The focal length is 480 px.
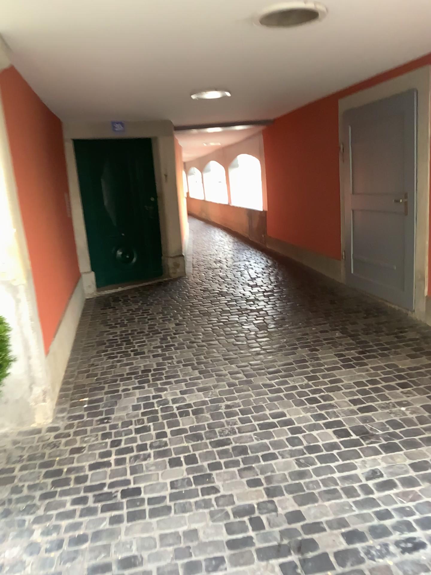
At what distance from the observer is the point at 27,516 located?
2105 millimetres

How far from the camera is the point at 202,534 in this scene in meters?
1.92

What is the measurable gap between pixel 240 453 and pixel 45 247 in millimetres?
2133

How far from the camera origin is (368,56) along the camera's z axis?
11.7 feet

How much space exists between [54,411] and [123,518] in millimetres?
1177

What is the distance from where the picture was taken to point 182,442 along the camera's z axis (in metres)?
2.58

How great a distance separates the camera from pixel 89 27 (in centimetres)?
237

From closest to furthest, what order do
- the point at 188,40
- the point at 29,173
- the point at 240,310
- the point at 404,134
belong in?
the point at 188,40 → the point at 29,173 → the point at 404,134 → the point at 240,310

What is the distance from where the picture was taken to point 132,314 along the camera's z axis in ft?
16.3

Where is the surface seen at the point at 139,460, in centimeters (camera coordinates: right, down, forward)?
(-39, 89, 245)

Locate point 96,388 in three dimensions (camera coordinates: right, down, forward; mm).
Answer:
(-828, 709, 3309)

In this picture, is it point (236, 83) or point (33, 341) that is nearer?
point (33, 341)

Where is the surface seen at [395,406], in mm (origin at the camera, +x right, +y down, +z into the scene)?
(1033, 698, 2770)

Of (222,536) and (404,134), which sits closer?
(222,536)

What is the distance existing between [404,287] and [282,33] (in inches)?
96.6

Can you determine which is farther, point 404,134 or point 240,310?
point 240,310

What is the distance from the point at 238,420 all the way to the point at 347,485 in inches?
30.9

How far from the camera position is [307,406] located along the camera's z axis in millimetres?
2854

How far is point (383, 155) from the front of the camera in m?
4.37

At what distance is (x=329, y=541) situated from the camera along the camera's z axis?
6.04 ft

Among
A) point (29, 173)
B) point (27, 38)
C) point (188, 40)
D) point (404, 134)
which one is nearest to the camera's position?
point (27, 38)

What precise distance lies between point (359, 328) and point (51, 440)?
263cm

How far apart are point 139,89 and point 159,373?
234cm
